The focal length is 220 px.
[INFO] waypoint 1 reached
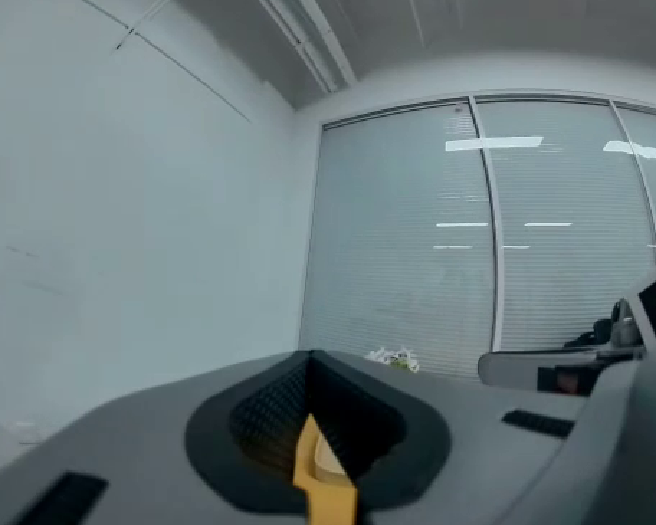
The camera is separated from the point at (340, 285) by 126.2 cm.
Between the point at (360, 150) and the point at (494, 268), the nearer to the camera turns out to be the point at (494, 268).
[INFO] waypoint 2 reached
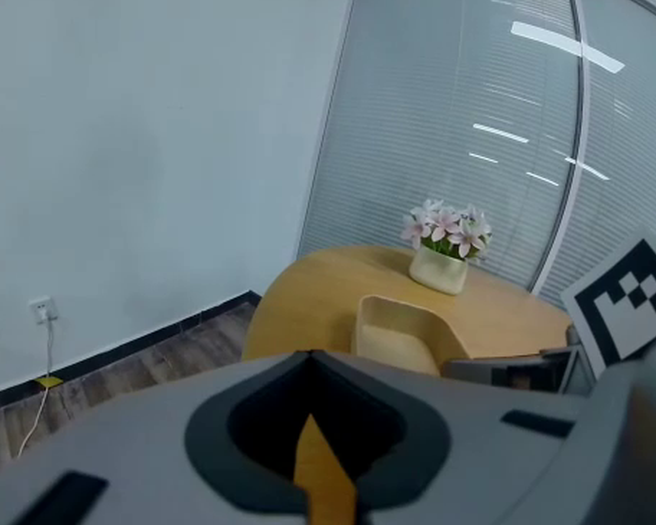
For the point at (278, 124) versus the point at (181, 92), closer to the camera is the point at (181, 92).
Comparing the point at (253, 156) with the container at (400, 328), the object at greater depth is the point at (253, 156).
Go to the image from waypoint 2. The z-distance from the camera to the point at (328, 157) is 93.6 cm.
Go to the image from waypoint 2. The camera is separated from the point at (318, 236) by 105.6 cm.
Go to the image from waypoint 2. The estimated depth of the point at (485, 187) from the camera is 71.4 cm.
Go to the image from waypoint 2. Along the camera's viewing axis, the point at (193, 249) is 84.8 cm out.
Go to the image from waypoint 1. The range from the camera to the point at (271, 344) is 133.3 cm.
